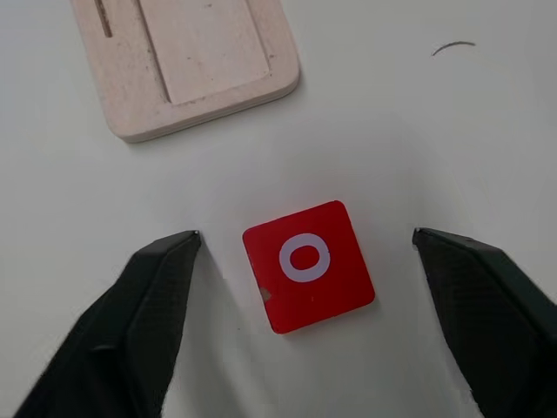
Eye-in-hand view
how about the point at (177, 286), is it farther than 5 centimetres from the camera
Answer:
Yes.
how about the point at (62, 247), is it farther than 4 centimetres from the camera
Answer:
Yes.
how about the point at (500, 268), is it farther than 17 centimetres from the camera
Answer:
No.
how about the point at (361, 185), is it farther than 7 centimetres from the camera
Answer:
Yes.
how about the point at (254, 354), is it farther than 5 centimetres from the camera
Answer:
Yes.
